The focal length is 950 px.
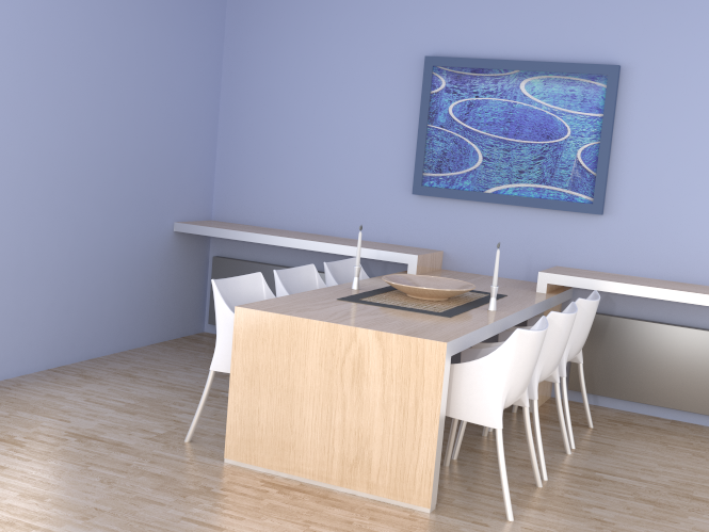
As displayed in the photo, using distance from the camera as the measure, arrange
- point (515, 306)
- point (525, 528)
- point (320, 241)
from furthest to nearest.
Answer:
1. point (320, 241)
2. point (515, 306)
3. point (525, 528)

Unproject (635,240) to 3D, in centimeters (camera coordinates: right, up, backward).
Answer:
(172, 16, -571)

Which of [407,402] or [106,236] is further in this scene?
[106,236]

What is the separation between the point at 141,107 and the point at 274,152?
3.41 feet

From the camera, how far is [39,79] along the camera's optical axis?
5.30m

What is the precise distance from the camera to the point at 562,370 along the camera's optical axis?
16.2 feet

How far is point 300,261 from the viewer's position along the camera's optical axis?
6.72 metres

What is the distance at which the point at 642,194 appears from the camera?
568cm

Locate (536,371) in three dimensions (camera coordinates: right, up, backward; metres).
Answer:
(0.86, -0.50, -4.43)

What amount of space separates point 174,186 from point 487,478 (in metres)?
3.25

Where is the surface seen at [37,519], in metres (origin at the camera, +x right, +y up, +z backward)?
(-1.16, -0.93, -3.52)

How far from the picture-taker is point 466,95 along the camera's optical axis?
604 cm

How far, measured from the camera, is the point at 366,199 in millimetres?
6464

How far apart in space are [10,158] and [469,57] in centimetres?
286

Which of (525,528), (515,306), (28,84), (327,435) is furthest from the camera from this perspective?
(28,84)

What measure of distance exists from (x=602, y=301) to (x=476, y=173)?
3.73 feet

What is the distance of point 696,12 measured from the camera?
5468 mm

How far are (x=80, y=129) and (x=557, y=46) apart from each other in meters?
2.93

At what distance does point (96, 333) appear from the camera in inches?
237

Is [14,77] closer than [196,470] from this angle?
No

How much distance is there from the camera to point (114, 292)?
612 centimetres

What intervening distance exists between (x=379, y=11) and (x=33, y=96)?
2329 mm

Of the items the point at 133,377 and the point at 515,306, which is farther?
the point at 133,377
